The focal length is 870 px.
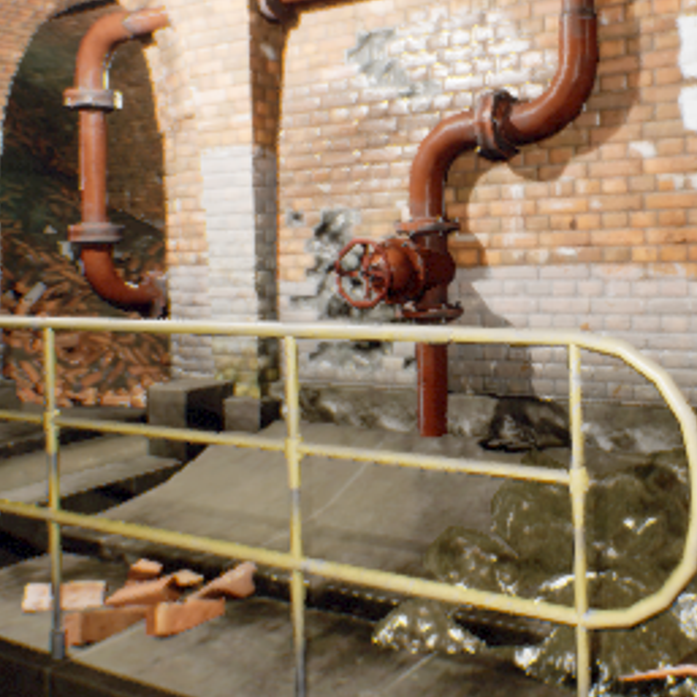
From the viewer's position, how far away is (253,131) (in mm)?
5720

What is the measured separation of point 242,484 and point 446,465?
118 inches

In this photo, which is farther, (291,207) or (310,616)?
(291,207)

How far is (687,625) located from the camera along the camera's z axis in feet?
10.2

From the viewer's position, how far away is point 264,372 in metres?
5.97

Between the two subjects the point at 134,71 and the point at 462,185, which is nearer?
the point at 462,185

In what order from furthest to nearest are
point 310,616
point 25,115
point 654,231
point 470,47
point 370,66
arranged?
point 25,115 → point 370,66 → point 470,47 → point 654,231 → point 310,616

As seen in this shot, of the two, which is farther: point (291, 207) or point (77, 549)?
point (291, 207)

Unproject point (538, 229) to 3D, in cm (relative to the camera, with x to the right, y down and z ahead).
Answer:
(107, -67, 470)

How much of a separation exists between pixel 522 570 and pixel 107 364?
8.91 meters

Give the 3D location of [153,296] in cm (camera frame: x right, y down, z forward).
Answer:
(-146, -45, 727)

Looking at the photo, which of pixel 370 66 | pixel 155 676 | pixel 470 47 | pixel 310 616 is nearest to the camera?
pixel 155 676

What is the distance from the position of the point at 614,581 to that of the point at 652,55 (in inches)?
103

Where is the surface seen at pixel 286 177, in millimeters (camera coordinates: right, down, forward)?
(-373, -1154, 5855)

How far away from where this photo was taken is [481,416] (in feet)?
16.3

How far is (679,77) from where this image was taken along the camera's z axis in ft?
13.4

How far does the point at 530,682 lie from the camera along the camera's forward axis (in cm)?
317

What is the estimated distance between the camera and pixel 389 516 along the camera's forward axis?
4617 millimetres

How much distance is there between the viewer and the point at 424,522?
448 cm

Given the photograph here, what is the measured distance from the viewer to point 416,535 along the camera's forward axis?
14.3 ft

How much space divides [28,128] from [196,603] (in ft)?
42.6

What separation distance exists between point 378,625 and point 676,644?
4.10ft

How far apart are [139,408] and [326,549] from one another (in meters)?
6.13
